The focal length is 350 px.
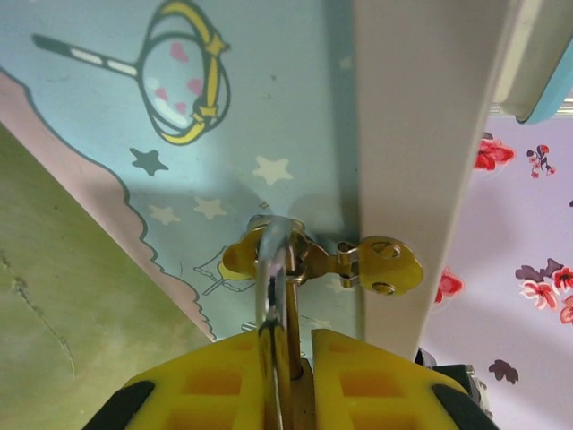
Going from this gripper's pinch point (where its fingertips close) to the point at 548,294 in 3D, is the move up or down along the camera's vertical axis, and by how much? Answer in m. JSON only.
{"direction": "down", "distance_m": 0.104}

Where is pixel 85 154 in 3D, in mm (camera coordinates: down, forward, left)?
(-12, 69, 40)

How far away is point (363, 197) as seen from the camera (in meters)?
0.065

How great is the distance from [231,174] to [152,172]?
0.016 m

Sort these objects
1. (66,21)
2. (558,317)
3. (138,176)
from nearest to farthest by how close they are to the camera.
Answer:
(66,21) < (138,176) < (558,317)

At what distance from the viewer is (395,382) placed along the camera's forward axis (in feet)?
0.219

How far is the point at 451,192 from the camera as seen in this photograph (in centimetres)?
6.1

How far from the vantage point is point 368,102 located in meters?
0.052

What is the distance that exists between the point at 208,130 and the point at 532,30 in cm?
26.3

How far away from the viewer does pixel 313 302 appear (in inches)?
3.86

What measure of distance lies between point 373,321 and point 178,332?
74 millimetres

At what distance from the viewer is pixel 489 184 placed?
667 millimetres

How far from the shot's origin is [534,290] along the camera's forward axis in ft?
1.942

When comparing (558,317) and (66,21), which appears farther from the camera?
(558,317)

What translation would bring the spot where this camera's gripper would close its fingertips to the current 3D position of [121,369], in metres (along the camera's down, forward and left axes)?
(0.017, 0.009, 0.051)

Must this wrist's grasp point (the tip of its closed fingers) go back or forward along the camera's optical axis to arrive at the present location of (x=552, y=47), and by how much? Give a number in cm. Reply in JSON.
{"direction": "forward", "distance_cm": 13.3}

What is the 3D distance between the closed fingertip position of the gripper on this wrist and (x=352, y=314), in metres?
0.018

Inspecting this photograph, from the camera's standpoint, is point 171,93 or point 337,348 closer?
point 171,93

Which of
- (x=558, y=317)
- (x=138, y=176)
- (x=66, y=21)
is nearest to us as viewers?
(x=66, y=21)

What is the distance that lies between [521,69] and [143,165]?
285mm

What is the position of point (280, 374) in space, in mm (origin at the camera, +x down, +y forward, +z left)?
(31, 67, 1)

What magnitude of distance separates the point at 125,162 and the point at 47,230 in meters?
0.028

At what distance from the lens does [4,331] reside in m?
0.072

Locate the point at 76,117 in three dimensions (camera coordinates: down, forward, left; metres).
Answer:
(-0.017, 0.062, 0.037)

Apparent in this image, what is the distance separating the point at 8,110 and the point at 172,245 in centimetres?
4.3

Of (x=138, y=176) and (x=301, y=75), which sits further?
(x=138, y=176)

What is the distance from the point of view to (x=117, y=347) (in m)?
0.103
